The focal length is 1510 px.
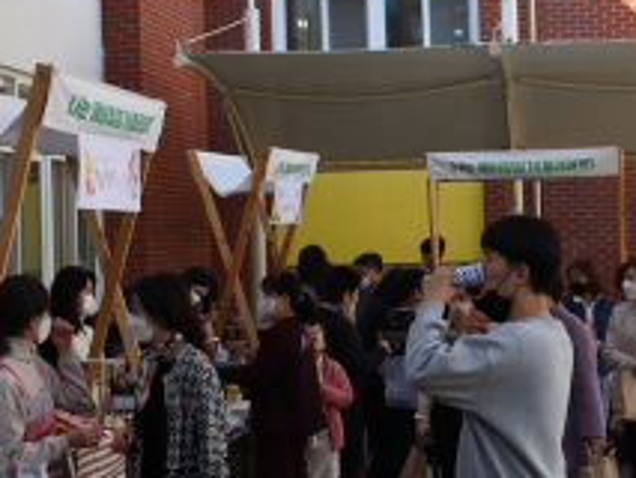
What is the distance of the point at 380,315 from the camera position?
11.2 metres

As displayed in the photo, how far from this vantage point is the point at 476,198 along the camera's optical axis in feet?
64.5

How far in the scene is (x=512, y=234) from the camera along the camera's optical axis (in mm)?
4957

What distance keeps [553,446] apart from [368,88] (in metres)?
11.9

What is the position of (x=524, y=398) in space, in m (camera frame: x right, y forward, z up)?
(0.63, 4.83, -0.50)

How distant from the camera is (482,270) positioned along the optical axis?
516 centimetres

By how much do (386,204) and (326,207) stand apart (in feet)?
2.52

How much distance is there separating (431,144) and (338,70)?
1730 millimetres

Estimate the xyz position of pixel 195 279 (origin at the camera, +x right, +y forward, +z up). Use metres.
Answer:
(-0.98, 12.05, -0.32)

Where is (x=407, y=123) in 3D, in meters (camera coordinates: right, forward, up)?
(0.97, 17.11, 1.27)

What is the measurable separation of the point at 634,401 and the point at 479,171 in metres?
5.38

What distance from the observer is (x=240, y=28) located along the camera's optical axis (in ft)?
64.4

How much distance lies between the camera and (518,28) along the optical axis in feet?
64.3

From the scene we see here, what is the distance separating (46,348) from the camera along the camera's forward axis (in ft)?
24.5

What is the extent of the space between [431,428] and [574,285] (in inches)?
83.2

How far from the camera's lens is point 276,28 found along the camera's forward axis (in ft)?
66.5

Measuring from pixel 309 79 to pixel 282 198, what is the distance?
4195 millimetres

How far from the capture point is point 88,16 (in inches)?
586
